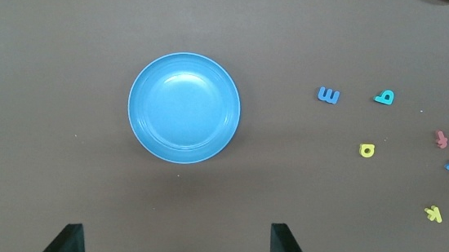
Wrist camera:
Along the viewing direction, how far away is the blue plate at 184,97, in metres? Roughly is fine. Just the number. 0.57
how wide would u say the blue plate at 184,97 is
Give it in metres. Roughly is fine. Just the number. 0.20
